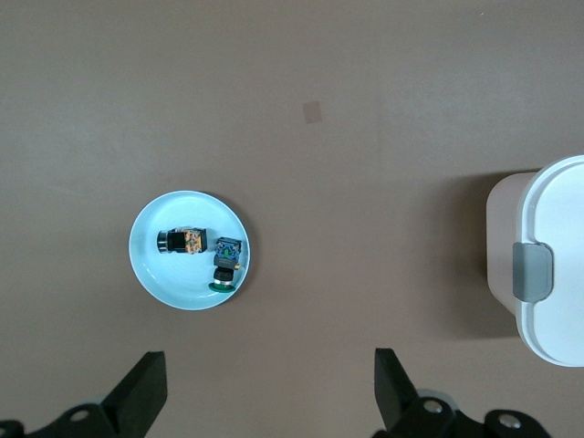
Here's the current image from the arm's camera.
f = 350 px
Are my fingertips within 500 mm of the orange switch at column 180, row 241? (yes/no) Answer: Yes.
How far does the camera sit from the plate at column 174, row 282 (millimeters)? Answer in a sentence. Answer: Relative to the camera, the plate at column 174, row 282 sits at a depth of 553 mm.
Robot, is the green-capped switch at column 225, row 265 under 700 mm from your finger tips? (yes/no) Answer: Yes.
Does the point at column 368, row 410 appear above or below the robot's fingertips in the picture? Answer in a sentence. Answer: The point at column 368, row 410 appears below the robot's fingertips in the picture.
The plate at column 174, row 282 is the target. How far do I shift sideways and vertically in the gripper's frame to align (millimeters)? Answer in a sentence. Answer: The alignment correction needed for the plate at column 174, row 282 in gripper coordinates is 179 mm left and 65 mm down.
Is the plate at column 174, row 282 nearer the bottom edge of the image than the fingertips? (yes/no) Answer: No.
